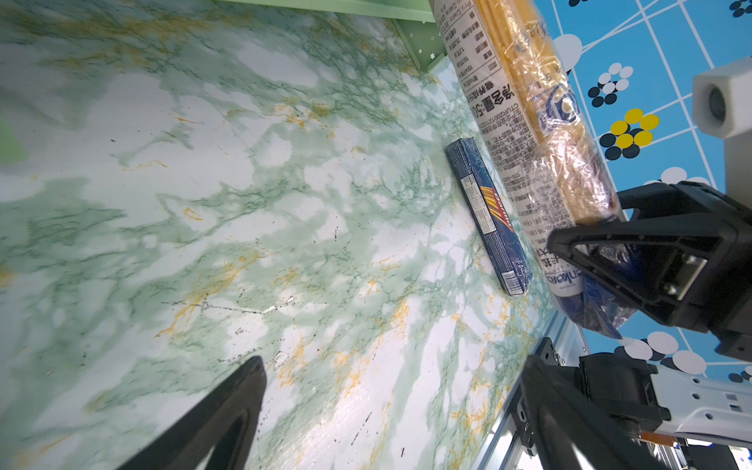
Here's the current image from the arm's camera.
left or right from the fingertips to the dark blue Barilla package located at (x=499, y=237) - Right.
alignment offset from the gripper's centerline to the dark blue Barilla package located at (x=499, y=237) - 18.5 cm to the right / 13.2 cm down.
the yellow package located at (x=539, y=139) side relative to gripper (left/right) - Right.
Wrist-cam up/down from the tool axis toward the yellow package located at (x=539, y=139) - Up.
